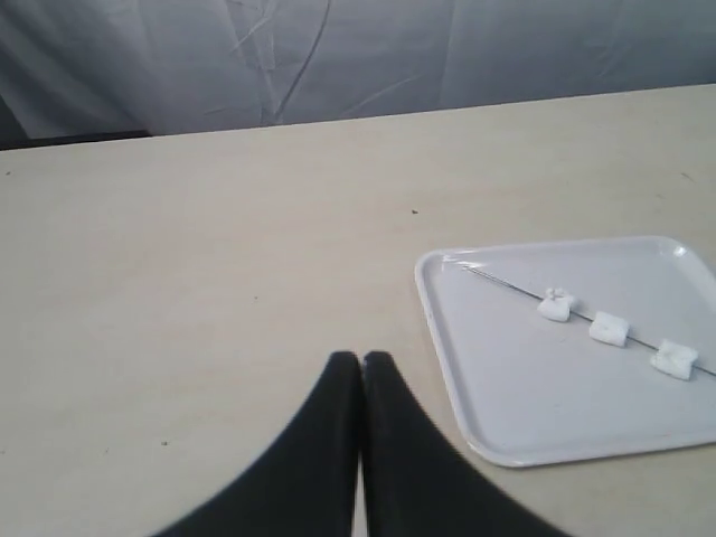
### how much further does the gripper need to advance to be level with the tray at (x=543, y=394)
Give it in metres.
About 0.233 metres.

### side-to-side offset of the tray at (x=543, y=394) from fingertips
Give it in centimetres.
Right: 13.2 centimetres.

